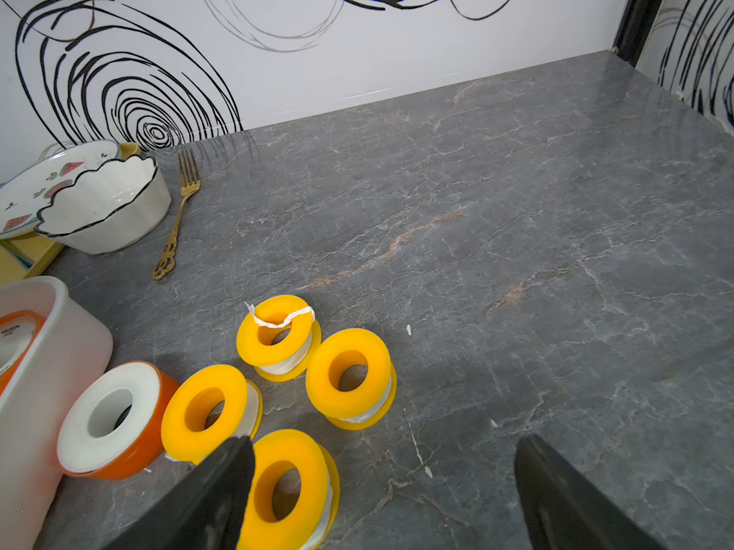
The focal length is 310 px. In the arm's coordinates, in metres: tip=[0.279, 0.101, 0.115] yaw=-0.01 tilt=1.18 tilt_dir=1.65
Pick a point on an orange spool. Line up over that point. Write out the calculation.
Orange spool: pixel (108, 436)
Where the gripper would land: (424, 500)
Offset right in the image ≈ -0.203 m
Offset up in the image ≈ 0.031 m
Image right, in the arm's axes = (cos(yaw), sin(yaw)) = (cos(-0.01), sin(-0.01)) = (1.000, -0.010)
Image up, in the arm's axes = (-sin(yaw), cos(yaw)) = (0.010, 1.000)
Move = offset right × image right + offset up × image up = -0.203 × (1.000, -0.010) + 0.031 × (0.010, 1.000) = (-0.203, 0.033) m
Target = tip + move = (0.279, 0.101) + (-0.203, 0.033) = (0.076, 0.134) m
Length of the move = √((-0.203)² + 0.033²) = 0.206 m
Already lined up (within 0.02 m)? 0.206 ≥ 0.02, so no
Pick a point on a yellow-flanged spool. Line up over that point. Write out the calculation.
Yellow-flanged spool: pixel (353, 409)
Where the gripper would land: (424, 500)
Offset right in the image ≈ -0.037 m
Offset up in the image ≈ 0.040 m
Image right, in the arm's axes = (cos(yaw), sin(yaw)) = (cos(-0.01), sin(-0.01)) = (1.000, -0.010)
Image up, in the arm's axes = (-sin(yaw), cos(yaw)) = (0.010, 1.000)
Move = offset right × image right + offset up × image up = -0.037 × (1.000, -0.010) + 0.040 × (0.010, 1.000) = (-0.037, 0.040) m
Target = tip + move = (0.279, 0.101) + (-0.037, 0.040) = (0.242, 0.141) m
Length of the move = √((-0.037)² + 0.040²) = 0.054 m
Already lined up (within 0.02 m)? 0.054 ≥ 0.02, so no
